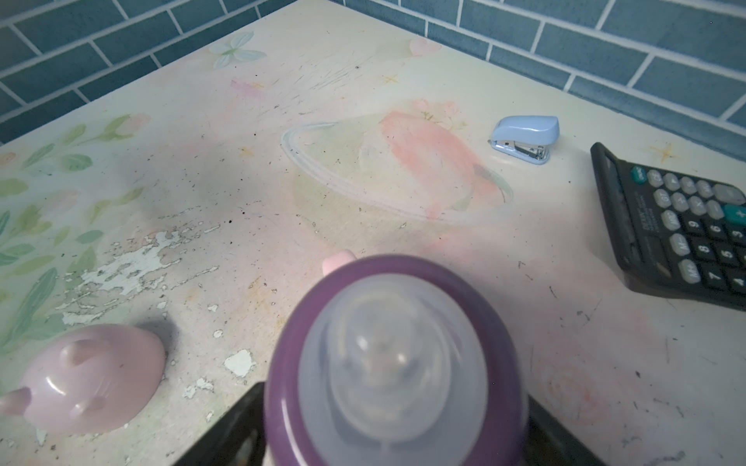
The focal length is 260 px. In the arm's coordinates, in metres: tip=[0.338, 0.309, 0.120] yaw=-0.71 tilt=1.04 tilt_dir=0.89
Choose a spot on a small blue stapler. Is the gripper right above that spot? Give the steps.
Small blue stapler: pixel (524, 136)
Where the gripper would land: (386, 407)
Error right in the image ≈ 0.146 m
Error up in the image ≈ 0.223 m
Image right, in the arm's axes = (cos(yaw), sin(yaw)) = (cos(-0.71), sin(-0.71)) = (0.758, -0.652)
Image up, in the arm's axes = (-sin(yaw), cos(yaw)) = (0.652, 0.758)
Move = error right * image right + error up * image up = 0.146 * (0.758, -0.652) + 0.223 * (0.652, 0.758) = (0.256, 0.074) m
New position = tip + move = (0.338, 0.309) + (0.256, 0.074) = (0.594, 0.383) m
Length of the move = sqrt(0.256^2 + 0.074^2) = 0.266 m
Lined up (within 0.02 m)? 0.266 >= 0.02, so no
